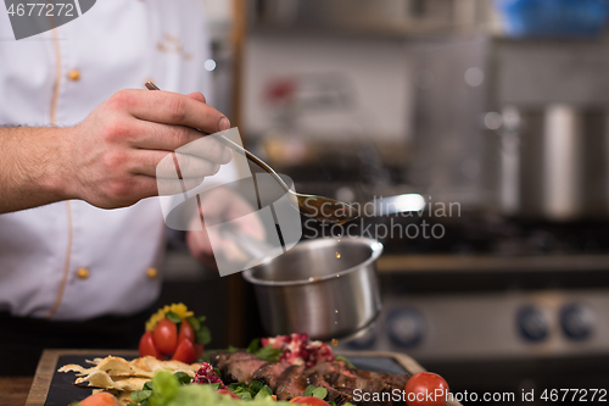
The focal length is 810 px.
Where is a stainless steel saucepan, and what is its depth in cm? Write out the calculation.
Pixel: (319, 288)
Edge pixels: (258, 301), (376, 276)
Span in the image = √((376 - 258)² + (301 - 276)²) = 121 px
Physical span ≈ 13.0 cm
Distance from the camera = focal length × physical span / span in the image = 810 × 13.0 / 121 = 87.0 cm
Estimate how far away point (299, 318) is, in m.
0.876
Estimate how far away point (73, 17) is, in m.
0.989
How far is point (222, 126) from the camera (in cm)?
71.4
